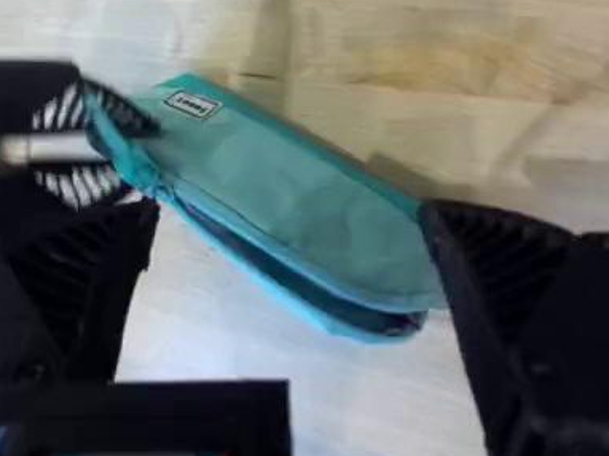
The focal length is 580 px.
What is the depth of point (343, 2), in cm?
36.8
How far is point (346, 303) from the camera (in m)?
0.293
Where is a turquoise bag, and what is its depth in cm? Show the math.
Pixel: (316, 227)
Edge pixels: (87, 98), (442, 307)
Size in the image = √((442 − 87)² + (307 − 98)²) = 412 px
True size ≈ 20.9 cm
Distance from the camera = focal length × true size ÷ size in the image = 580 × 20.9 ÷ 412 = 29.4 cm
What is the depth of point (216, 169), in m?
0.318
